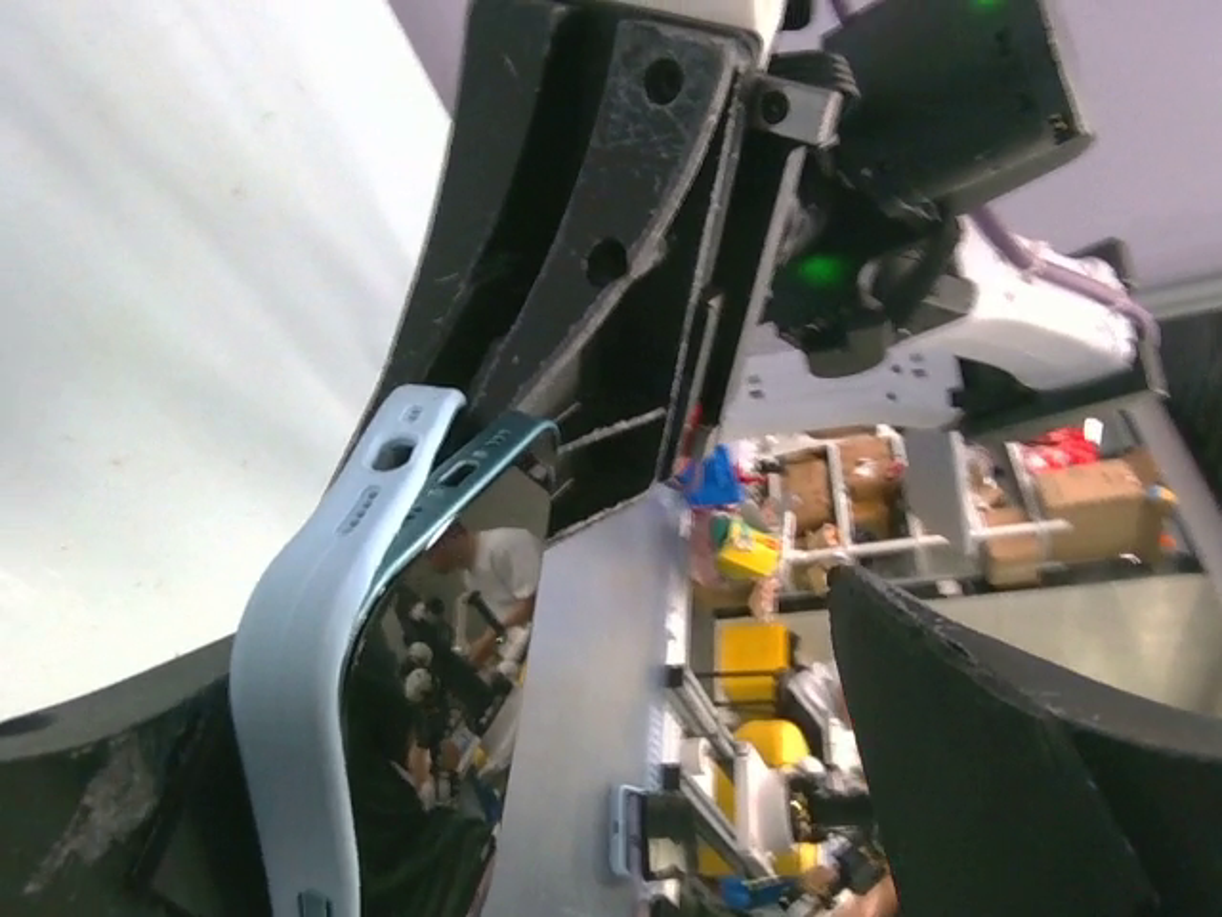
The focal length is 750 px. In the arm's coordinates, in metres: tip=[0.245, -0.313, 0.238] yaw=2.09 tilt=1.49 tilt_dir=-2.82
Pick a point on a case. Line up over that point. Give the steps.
Case: at (316, 631)
Where the gripper would land: left of the image
Offset right in the image: about -0.068 m, after correcting for the viewing angle (in raw pixels, the point is right of the landing spot)
Offset up in the image: about -0.031 m
Image right, in the arm's axes = (cos(yaw), sin(yaw)) = (cos(2.09), sin(2.09)) = (-0.496, 0.868)
Image up, in the arm's axes = (-sin(yaw), cos(yaw)) = (-0.868, -0.496)
Move = offset right * image right + offset up * image up = -0.068 * (-0.496, 0.868) + (-0.031) * (-0.868, -0.496) = (0.061, -0.044) m
Goal = tip + move = (0.245, -0.313) + (0.061, -0.044) = (0.306, -0.357) m
Length of the move = sqrt(0.061^2 + (-0.044)^2) = 0.075 m
Lined up before moving (within 0.02 m)? 0.075 >= 0.02, so no
